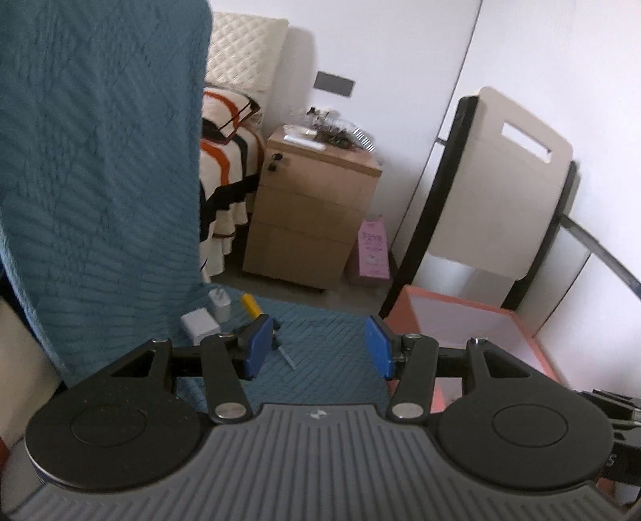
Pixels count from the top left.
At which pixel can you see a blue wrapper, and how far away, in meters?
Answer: I don't see any blue wrapper in this image.
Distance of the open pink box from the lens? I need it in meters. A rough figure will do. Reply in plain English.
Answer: Depth: 0.56 m.
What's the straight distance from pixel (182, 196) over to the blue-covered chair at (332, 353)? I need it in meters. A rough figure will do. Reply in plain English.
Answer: Estimated: 0.36 m.
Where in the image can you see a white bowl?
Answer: There isn't a white bowl in this view.
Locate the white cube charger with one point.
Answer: (198, 326)
